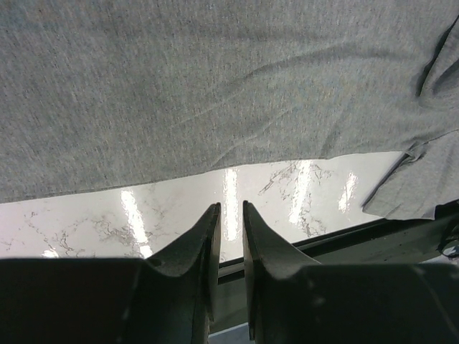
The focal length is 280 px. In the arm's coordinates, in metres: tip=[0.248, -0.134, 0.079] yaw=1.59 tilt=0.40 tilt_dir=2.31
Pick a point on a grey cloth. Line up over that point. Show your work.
Grey cloth: at (126, 92)
Spot straight below the gripper: (201, 144)
Gap right in the picture ≈ -0.043 m
Gap up in the picture ≈ 0.044 m
Picture right, in the arm's axes = (cos(yaw), sin(yaw)) = (cos(1.59), sin(1.59)) = (-0.019, 1.000)
Picture up, in the arm's axes = (-sin(yaw), cos(yaw)) = (-1.000, -0.019)
Move = gap right × picture right + gap up × picture up = -0.043 × (-0.019, 1.000) + 0.044 × (-1.000, -0.019) = (-0.043, -0.044) m
New position = tip + move = (0.248, -0.134) + (-0.043, -0.044) = (0.205, -0.178) m
Length of the move = √((-0.043)² + (-0.044)²) = 0.062 m
Lined up to begin with (within 0.02 m)? 0.062 ≥ 0.02, so no
